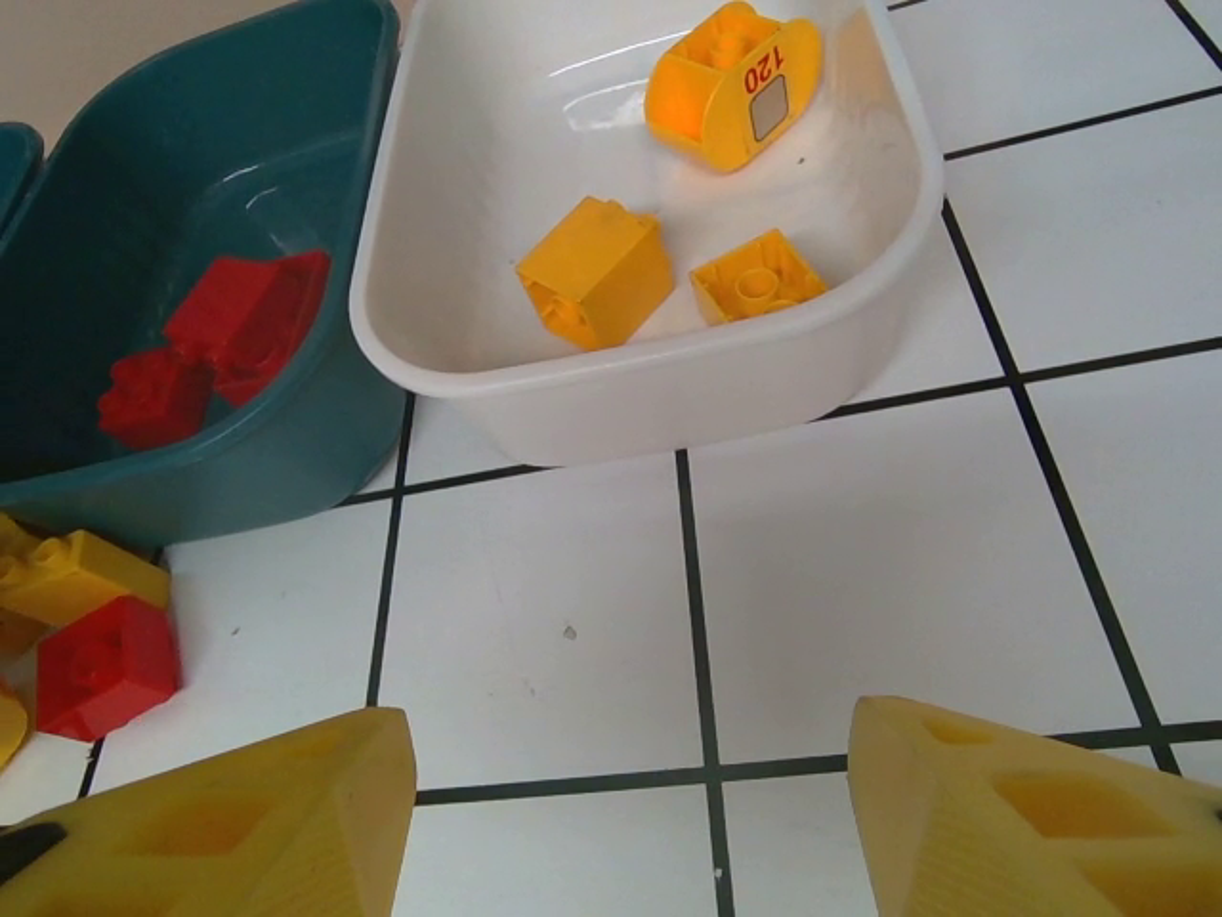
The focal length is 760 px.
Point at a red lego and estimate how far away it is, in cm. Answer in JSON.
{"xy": [107, 667], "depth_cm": 22.9}
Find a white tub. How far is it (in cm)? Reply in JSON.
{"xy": [516, 119], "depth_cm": 34.2}
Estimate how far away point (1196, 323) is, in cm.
21.2
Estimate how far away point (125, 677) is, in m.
0.226
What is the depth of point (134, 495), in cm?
22.7
